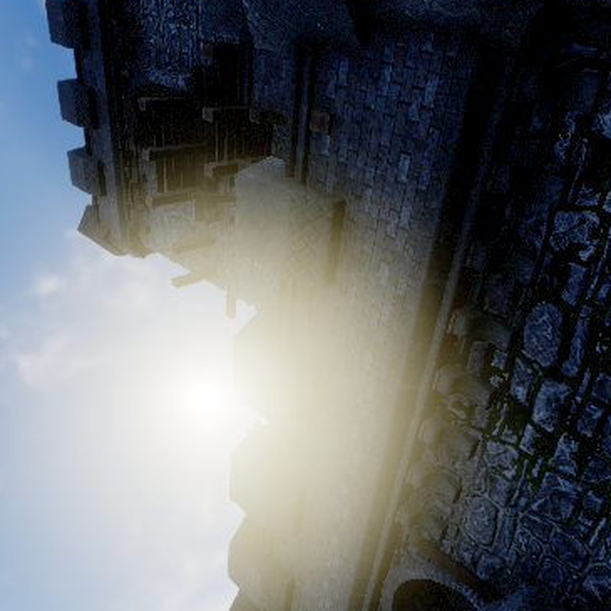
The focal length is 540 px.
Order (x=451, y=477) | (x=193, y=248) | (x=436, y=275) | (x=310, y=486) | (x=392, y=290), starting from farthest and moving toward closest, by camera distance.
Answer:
(x=193, y=248), (x=310, y=486), (x=451, y=477), (x=392, y=290), (x=436, y=275)

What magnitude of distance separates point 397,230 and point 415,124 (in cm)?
135

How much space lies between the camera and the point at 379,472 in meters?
8.96

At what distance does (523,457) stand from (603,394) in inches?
64.0

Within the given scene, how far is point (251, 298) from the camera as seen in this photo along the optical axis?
60.4 feet

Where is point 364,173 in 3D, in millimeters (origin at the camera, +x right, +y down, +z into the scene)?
(823, -1783, 7526)

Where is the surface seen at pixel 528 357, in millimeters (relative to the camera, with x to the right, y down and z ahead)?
(3018, 719, 7068)

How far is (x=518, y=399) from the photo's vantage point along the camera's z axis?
734 cm

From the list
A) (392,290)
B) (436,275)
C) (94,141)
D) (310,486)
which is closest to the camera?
(436,275)

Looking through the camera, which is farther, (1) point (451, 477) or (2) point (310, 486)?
(2) point (310, 486)

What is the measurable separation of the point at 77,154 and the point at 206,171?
10120 millimetres

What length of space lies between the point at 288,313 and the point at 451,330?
305cm

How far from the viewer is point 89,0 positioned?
18.9 metres

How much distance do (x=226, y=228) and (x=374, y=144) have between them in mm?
11493

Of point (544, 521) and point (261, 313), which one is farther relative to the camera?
point (261, 313)

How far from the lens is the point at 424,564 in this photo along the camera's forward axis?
953 cm

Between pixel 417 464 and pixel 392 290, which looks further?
pixel 417 464

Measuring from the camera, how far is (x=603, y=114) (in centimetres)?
575

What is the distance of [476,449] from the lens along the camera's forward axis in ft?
26.4

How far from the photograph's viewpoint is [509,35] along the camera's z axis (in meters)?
5.68

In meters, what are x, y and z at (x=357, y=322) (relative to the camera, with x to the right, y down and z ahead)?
(0.83, 0.29, 8.39)

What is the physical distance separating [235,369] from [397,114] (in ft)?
18.0

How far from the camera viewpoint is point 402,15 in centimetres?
641
